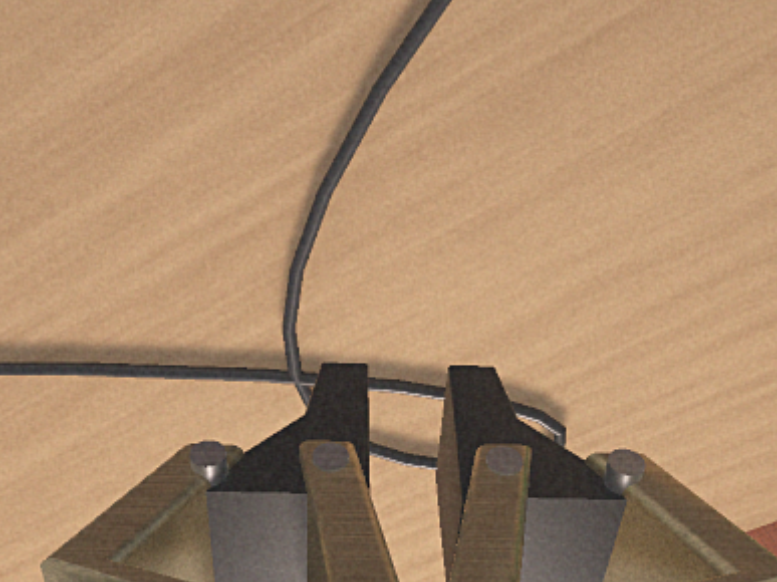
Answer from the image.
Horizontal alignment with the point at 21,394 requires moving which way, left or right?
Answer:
left
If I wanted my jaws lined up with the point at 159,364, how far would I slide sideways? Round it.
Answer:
7 cm left
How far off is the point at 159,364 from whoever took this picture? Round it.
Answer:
30 cm
